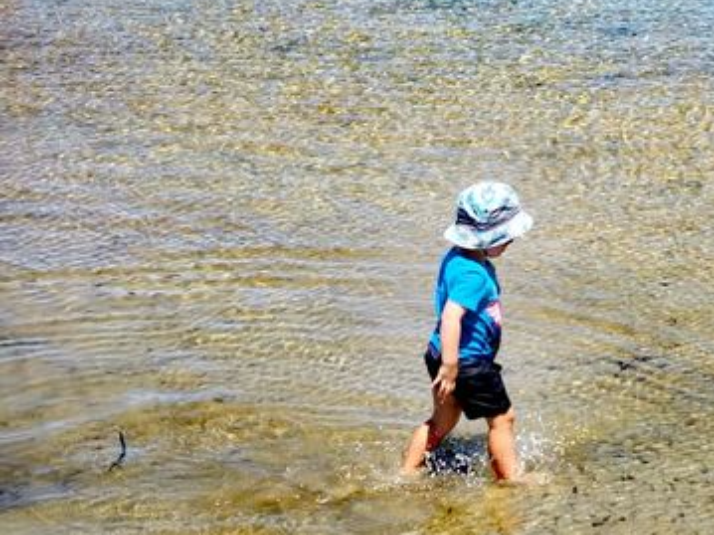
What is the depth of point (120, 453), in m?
5.377
